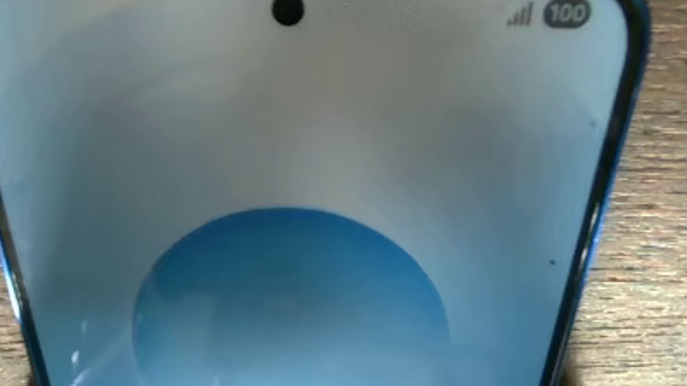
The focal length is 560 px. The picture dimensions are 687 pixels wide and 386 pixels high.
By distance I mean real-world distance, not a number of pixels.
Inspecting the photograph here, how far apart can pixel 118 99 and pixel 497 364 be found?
0.064 meters

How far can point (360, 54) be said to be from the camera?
6.6 cm

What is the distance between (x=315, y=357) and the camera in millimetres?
81

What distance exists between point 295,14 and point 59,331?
0.056 meters

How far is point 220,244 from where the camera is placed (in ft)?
0.245

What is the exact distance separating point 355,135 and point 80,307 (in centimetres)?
4.6

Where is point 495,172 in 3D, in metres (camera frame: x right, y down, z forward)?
(0.019, -0.002, 0.072)

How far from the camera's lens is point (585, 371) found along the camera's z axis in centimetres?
9.2

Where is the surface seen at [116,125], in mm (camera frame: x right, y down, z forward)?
(-28, -8, 68)

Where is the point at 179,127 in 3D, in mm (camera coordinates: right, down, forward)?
(-20, -8, 69)

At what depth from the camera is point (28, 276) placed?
7.6 cm

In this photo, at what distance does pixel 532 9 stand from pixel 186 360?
0.065 metres

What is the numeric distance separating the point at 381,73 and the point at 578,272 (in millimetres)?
40

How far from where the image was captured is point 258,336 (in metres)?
0.080

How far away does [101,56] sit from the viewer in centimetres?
6.5

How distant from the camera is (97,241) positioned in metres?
0.074

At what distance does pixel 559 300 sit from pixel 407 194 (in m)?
0.028

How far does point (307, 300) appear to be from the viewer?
78 mm
